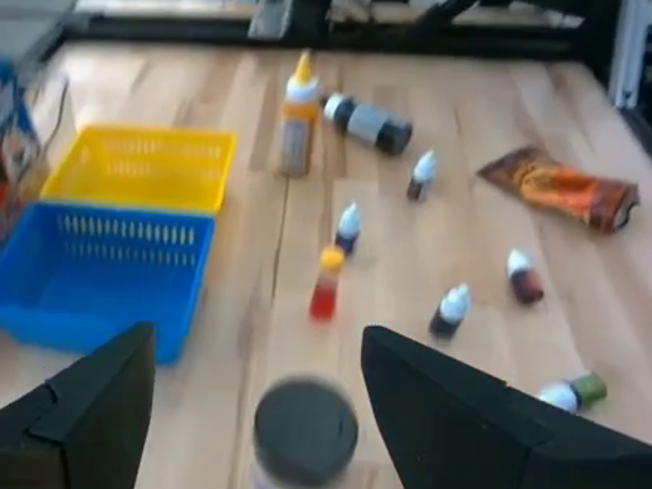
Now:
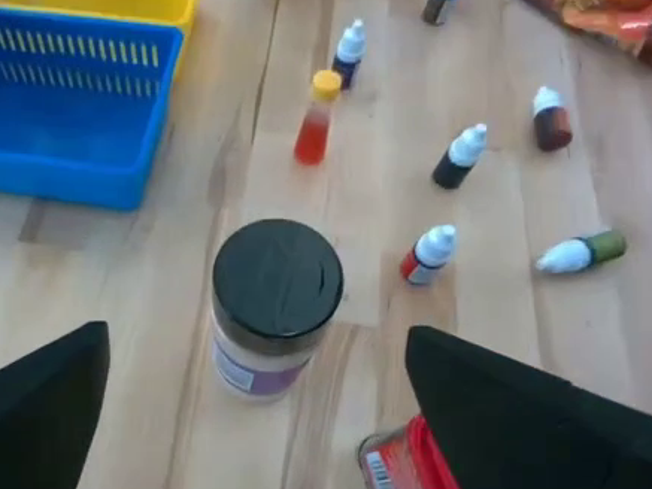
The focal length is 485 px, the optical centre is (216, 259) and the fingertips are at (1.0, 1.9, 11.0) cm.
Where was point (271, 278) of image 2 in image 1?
[301, 424]
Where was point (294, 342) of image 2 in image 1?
[322, 477]
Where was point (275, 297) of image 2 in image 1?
[305, 440]
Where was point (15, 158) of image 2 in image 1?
[73, 319]
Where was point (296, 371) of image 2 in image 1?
out of view
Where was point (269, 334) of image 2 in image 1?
[301, 470]
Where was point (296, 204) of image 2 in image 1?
[314, 356]
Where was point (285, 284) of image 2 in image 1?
[312, 431]
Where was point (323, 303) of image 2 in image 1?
[343, 444]
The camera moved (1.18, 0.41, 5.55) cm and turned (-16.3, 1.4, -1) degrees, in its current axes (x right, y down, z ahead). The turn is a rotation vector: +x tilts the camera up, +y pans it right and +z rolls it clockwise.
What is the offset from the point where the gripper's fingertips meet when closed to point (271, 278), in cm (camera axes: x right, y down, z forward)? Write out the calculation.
In image 1: (301, 424)
Lens distortion: small, but there's too little parallax to triangulate reliably
Estimated depth ≈ 16.2 cm
Right of the camera = (x − centre x) × depth / focal length = (271 − 216) × 16.2 / 485 = 1.8 cm
Down from the camera = (y − centre y) × depth / focal length = (278 − 259) × 16.2 / 485 = 0.6 cm
Offset = (right, down, depth) − fingertips = (1.8, 0.6, 16.2) − (1.0, 1.9, 11.0) = (0.8, -1.3, 5.2) cm
Between the fingers? no
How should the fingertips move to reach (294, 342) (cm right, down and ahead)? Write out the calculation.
In image 1: (322, 477)
Lens distortion: small, but there's too little parallax to triangulate reliably
Estimated depth ≈ 15.8 cm
Right of the camera = (x − centre x) × depth / focal length = (294 − 216) × 15.8 / 485 = 2.5 cm
Down from the camera = (y − centre y) × depth / focal length = (342 − 259) × 15.8 / 485 = 2.7 cm
Offset = (right, down, depth) − fingertips = (2.5, 2.7, 15.8) − (1.0, 1.9, 11.0) = (1.5, 0.8, 4.8) cm
Between the fingers? no
